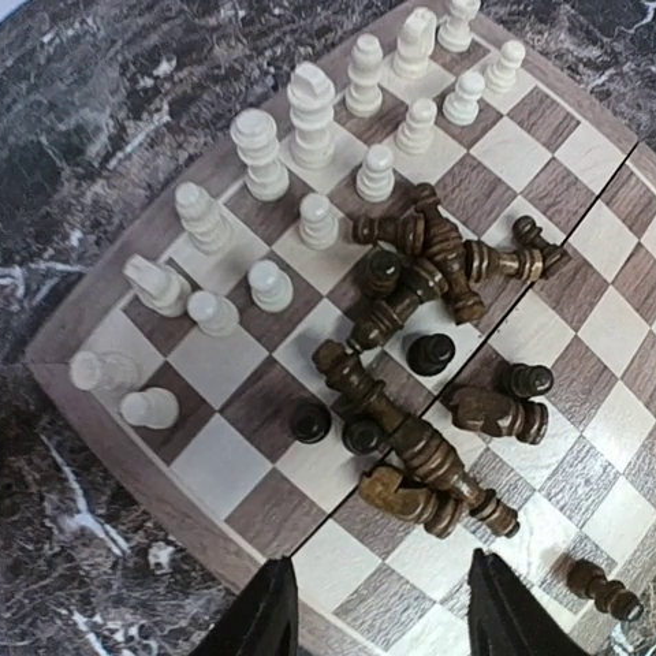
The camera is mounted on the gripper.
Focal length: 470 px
<question>Tell me how much farther the gripper must advance to line up with the board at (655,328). Tell me briefly.</question>
<answer>4.5 inches forward.</answer>
<question>How much further along its pointing direction must the tool tip go to reach the level of the marble? Tell me briefly.</question>
<answer>7.3 inches from the fingertips.</answer>
<question>Hey, is the hand aimed at the board to within about 2 inches?</question>
<answer>No</answer>
<question>which direction should the robot hand go, and how much, to face the marble straight on
Answer in a sentence.</question>
<answer>Correction is 6.7 inches left and 4.7 inches up.</answer>
